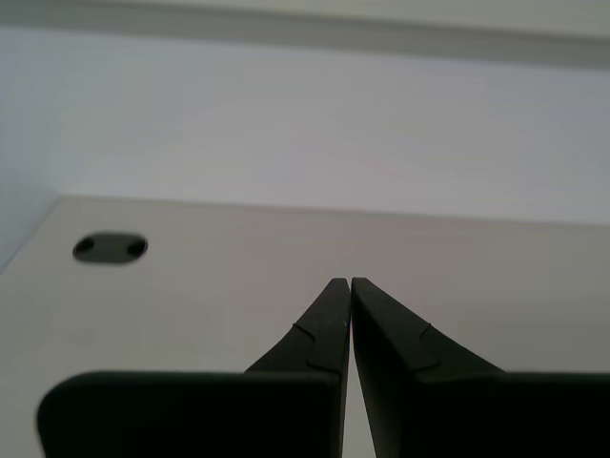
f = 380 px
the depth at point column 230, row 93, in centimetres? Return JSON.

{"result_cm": 47.4}

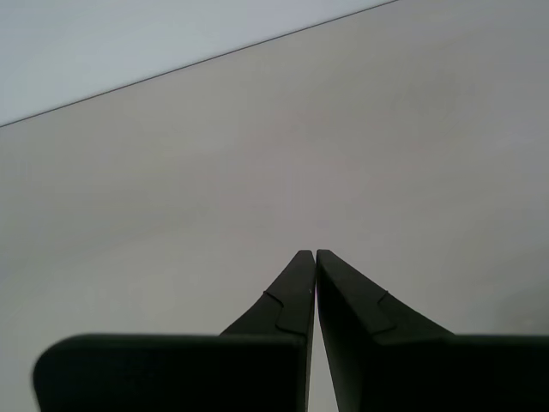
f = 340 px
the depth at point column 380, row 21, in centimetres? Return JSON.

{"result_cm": 35.1}

